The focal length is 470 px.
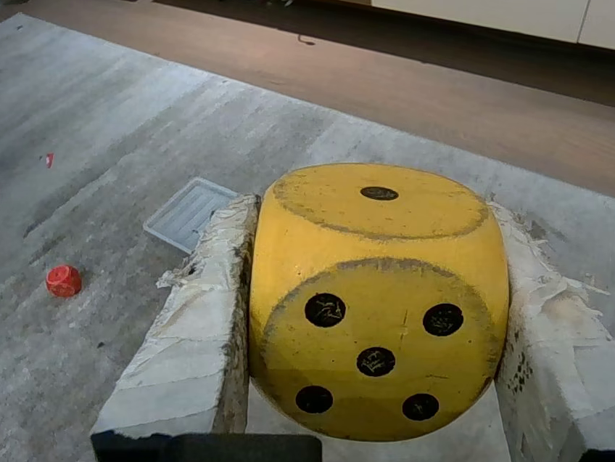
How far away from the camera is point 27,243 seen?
1.10 metres

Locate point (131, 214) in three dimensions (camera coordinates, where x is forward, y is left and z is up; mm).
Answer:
(1110, 413, 37)

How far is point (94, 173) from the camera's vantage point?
1.24 meters

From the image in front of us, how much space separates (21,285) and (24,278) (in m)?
0.02

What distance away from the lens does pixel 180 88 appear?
1.46 m

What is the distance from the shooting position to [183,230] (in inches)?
40.92

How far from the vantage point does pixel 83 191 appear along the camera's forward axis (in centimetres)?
119.6

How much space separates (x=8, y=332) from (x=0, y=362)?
6.6 cm

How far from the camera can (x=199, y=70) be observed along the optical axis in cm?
151.8

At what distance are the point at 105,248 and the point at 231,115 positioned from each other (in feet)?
1.67

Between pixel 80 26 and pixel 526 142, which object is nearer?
pixel 526 142

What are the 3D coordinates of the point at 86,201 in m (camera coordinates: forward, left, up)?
(1.168, 0.544, 0.071)

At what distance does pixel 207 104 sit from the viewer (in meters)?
1.38

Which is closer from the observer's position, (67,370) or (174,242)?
(67,370)

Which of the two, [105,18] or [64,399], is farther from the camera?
[105,18]

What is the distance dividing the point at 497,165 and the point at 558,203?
16.0 centimetres

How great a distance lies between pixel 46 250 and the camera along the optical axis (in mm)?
1076

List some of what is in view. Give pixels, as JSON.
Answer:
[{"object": "yellow die", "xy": [378, 304]}]
